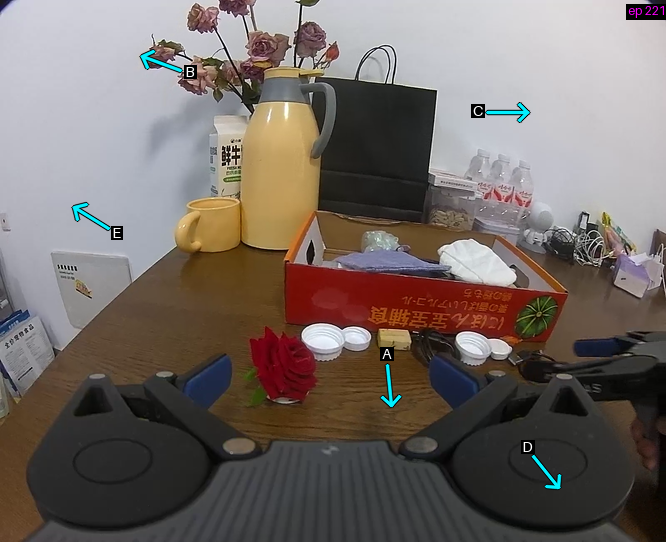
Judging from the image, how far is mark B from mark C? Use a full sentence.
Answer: Mark C lies at a distance from mark B of about 1047 millimeters.
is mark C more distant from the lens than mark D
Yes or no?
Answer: yes
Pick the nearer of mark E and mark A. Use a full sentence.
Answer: Comparing mark E and mark A, the smaller distance from the camera belongs to mark A.
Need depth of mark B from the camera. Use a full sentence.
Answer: The depth of mark B is 569 millimeters.
